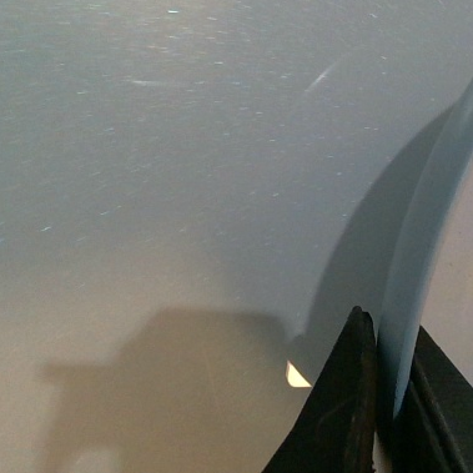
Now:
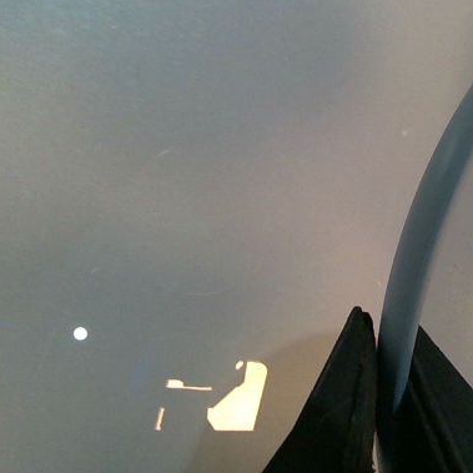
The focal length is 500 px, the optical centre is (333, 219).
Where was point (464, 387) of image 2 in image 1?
on the gripper
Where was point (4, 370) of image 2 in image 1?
out of view
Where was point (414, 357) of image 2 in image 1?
on the gripper
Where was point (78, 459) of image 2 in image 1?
out of view
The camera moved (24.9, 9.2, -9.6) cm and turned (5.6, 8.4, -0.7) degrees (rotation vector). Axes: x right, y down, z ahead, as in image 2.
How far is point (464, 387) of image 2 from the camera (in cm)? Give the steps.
Match in image 1: it moves with the camera, so can't triangulate
Depth ≈ 7.7 cm
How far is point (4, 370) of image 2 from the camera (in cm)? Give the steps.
Match in image 1: out of view, so can't triangulate
Depth ≈ 30.6 cm
